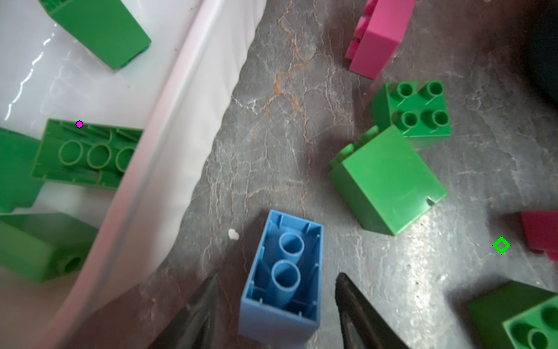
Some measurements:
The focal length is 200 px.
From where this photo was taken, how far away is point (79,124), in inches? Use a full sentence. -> Along the camera's viewing axis, point (79,124) is 4.1 inches out.
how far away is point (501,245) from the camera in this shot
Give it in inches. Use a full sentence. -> The camera is separated from point (501,245) by 4.4 inches.
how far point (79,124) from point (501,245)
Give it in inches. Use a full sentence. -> The distance of point (79,124) from point (501,245) is about 9.6 inches.
